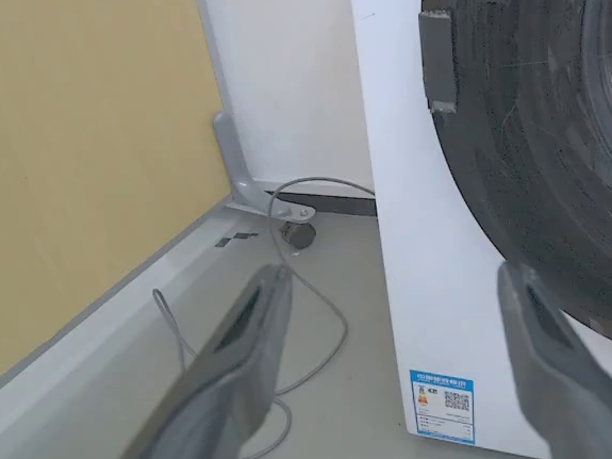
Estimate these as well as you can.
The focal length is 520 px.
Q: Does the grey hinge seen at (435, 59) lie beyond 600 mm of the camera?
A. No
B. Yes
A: A. No
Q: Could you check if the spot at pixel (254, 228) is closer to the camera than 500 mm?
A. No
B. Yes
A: A. No
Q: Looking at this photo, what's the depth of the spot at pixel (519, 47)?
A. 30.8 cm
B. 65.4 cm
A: A. 30.8 cm
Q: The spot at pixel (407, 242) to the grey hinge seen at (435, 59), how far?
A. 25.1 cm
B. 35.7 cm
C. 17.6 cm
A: C. 17.6 cm
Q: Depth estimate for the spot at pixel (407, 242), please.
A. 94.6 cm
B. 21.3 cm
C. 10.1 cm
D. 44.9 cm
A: D. 44.9 cm
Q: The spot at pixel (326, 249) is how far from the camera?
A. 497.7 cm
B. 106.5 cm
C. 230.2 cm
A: B. 106.5 cm
